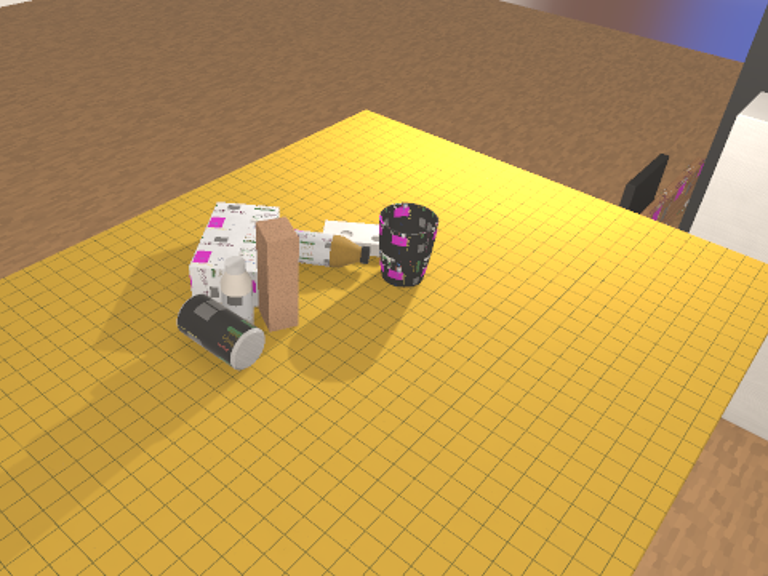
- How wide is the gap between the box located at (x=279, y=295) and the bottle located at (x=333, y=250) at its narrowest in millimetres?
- 96 millimeters
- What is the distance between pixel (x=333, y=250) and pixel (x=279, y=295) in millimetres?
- 176 millimeters
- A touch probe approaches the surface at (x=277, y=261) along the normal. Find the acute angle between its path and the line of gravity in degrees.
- 90°
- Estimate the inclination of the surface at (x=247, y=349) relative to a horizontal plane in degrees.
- 89°
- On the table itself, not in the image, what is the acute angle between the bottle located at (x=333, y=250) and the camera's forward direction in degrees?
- 87°
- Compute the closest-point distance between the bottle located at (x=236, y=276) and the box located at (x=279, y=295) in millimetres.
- 14 millimeters
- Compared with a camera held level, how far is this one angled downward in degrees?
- 38°
